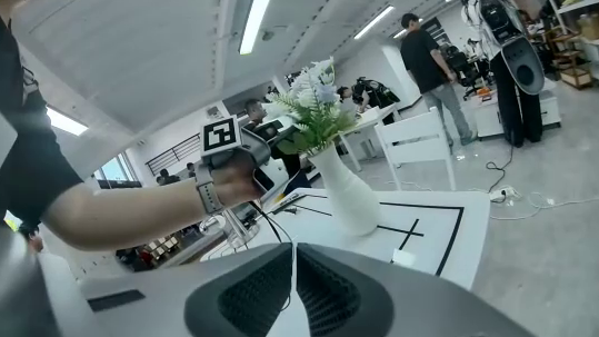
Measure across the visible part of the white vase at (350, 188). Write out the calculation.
Real size: about 7.2 cm
Endpoints: (330, 198), (363, 182)
Size in the image = sqrt((363 - 330)^2 + (198 - 182)^2) = 37 px
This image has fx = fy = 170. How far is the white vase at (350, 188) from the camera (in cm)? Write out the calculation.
Depth = focal length * real size / size in the image = 170 * 7.2 / 37 = 33.1 cm
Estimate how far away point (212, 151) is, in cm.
22.4
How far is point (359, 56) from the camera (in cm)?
470.1
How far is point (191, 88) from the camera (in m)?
2.736
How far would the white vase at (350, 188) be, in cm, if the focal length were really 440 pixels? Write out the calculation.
Depth = focal length * real size / size in the image = 440 * 7.2 / 37 = 85.6 cm
